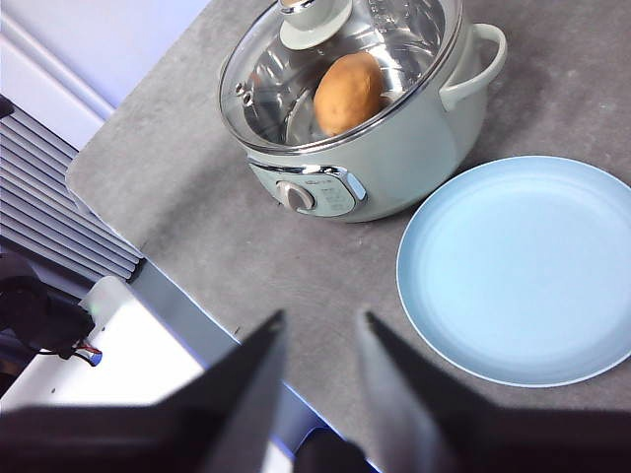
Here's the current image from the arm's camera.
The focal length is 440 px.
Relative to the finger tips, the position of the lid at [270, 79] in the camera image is higher.
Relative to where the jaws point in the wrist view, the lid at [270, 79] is 55 millimeters up.
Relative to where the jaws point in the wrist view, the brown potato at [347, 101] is 38 millimeters up.
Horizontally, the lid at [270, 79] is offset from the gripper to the left.
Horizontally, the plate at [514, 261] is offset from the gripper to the right.
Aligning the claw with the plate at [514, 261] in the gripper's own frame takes 162 millimeters to the right and 85 millimeters down.
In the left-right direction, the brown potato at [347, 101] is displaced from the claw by 24 millimeters to the right.
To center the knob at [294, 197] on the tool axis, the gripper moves 26 millimeters to the left and 42 millimeters down.
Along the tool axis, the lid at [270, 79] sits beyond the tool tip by 407 millimeters.
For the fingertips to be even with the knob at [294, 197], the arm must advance 273 millimeters.
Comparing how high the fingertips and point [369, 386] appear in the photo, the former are higher.
